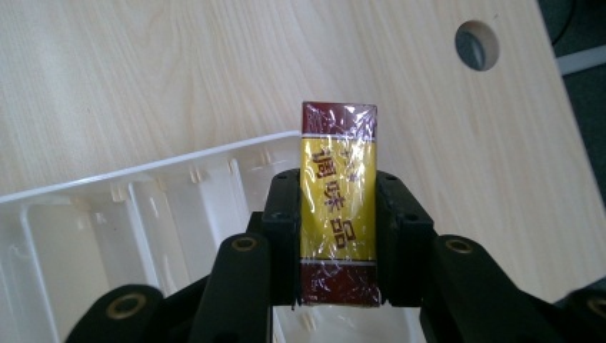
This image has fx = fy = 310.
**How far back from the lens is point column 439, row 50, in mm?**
279 millimetres

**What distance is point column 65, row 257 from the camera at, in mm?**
205 millimetres

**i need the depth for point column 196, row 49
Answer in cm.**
23.6 centimetres

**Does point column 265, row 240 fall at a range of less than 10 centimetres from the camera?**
yes

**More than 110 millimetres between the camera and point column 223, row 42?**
yes

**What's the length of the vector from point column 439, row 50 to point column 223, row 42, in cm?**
18.9 centimetres

